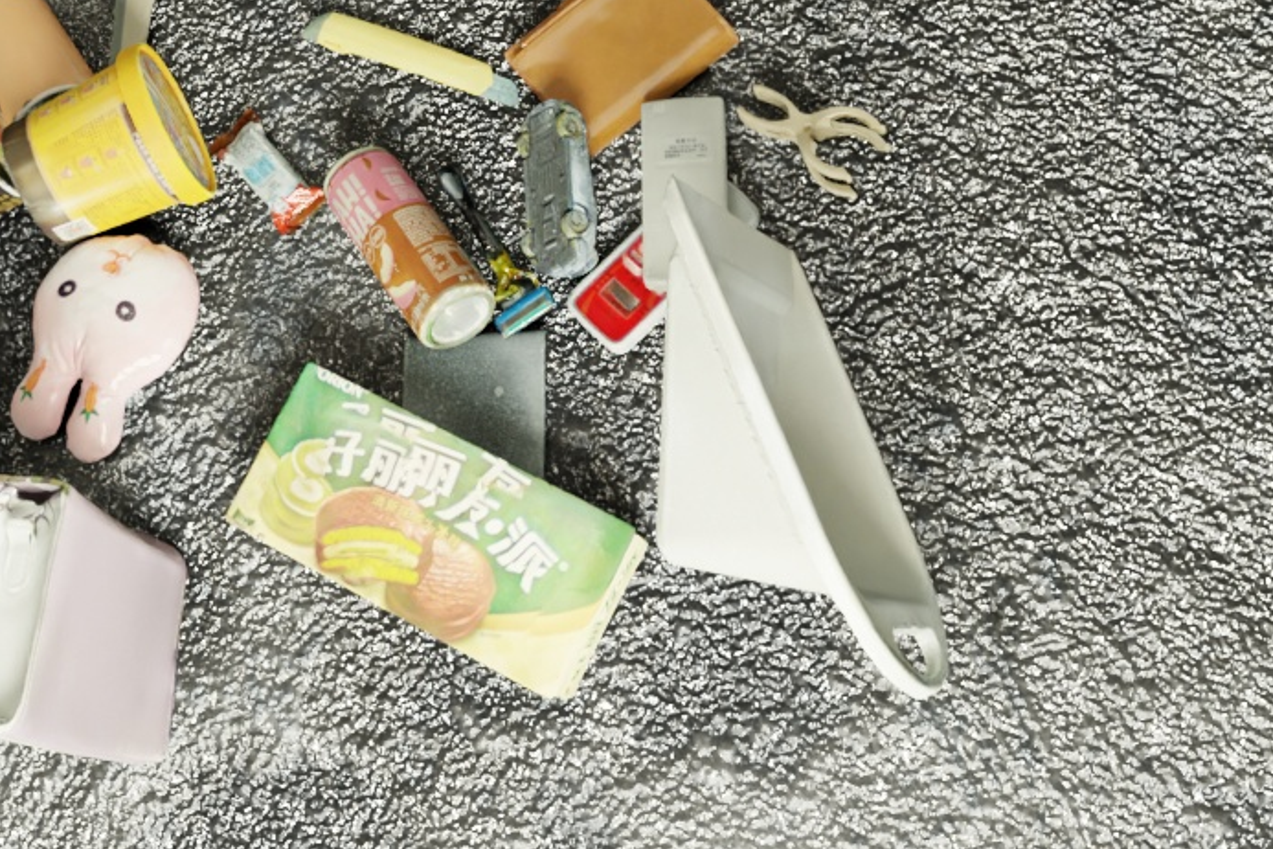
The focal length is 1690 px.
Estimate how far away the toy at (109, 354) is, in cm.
116.8
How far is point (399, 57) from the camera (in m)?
1.20
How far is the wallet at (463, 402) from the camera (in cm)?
109.9
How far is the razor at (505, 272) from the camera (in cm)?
114.0
